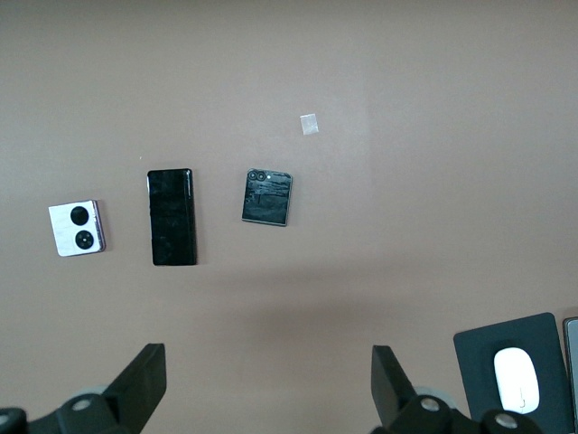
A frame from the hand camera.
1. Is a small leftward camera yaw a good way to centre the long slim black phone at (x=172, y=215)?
yes
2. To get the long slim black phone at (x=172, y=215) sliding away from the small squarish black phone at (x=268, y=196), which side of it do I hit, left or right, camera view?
right
